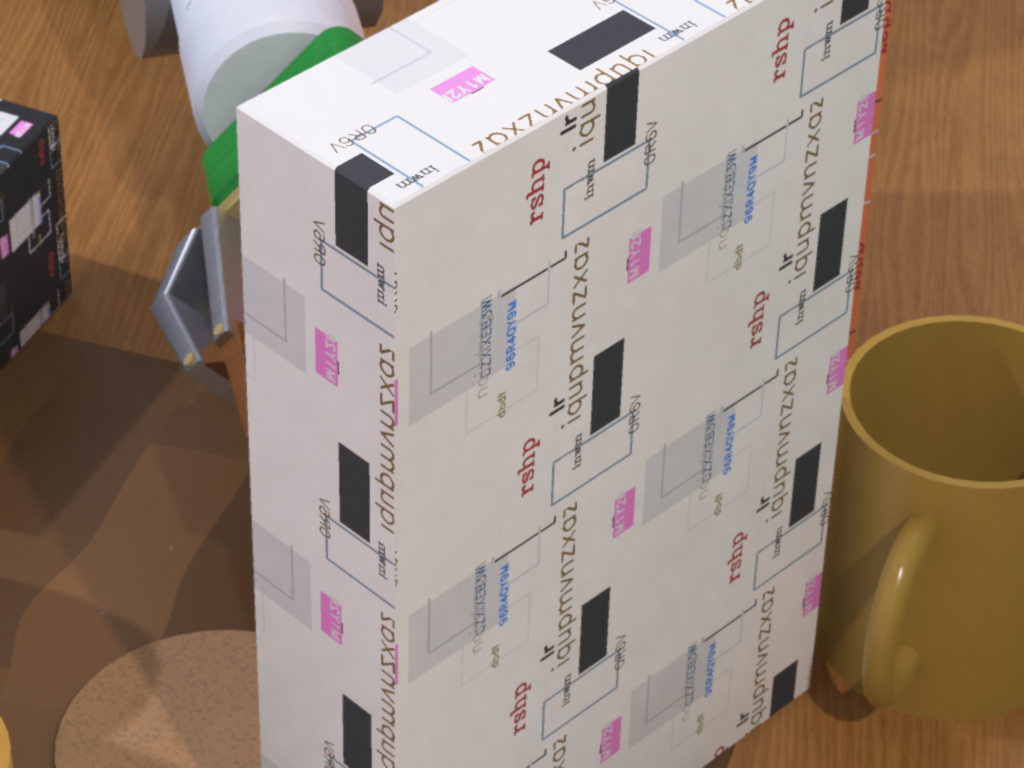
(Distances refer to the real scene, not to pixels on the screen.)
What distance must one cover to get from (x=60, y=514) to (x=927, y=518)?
1.004 feet

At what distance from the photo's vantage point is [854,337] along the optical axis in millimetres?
1168

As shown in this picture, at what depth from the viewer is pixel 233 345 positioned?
3.526 feet

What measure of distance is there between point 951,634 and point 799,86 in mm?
226

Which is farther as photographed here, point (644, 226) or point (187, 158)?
point (187, 158)

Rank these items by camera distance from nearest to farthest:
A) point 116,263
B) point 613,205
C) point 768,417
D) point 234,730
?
point 613,205
point 768,417
point 234,730
point 116,263

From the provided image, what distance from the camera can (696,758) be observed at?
1.046 metres

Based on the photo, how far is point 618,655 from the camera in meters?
0.978

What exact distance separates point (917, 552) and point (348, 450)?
22.4 cm

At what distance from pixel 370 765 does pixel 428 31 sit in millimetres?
211

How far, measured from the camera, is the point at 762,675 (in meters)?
1.051

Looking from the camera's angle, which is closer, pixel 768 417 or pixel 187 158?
pixel 768 417

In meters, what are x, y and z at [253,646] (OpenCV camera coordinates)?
(-0.084, 0.086, 1.085)

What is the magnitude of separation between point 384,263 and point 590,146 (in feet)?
0.223

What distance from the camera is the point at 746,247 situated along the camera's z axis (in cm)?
91.9

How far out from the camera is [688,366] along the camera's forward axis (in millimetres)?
927

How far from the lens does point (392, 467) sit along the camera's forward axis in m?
0.847

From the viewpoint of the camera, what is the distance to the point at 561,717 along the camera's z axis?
0.971 m

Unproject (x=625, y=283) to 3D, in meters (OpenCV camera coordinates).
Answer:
(0.030, -0.027, 0.883)

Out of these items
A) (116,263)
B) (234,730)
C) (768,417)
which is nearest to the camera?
(768,417)

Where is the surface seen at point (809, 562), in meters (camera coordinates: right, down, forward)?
(0.093, 0.056, 1.038)

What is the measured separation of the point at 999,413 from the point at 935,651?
0.287 feet
